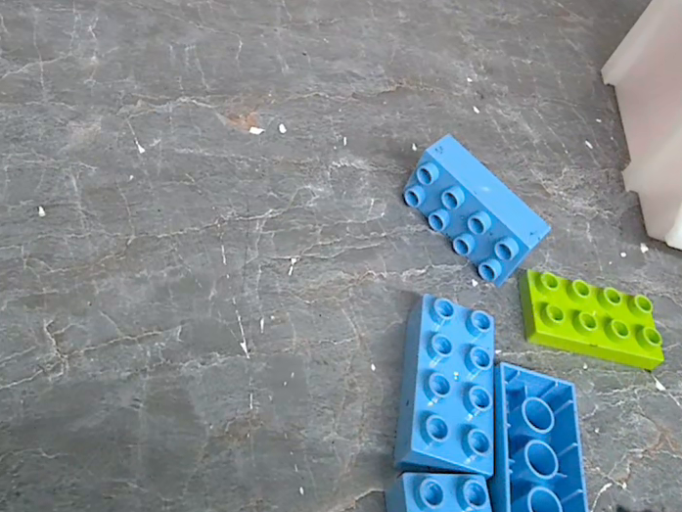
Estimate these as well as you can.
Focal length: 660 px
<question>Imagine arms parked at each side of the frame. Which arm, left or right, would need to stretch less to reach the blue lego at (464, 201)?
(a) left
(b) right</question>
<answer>(b) right</answer>
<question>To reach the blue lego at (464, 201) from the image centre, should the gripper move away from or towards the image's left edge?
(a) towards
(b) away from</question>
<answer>(b) away from</answer>
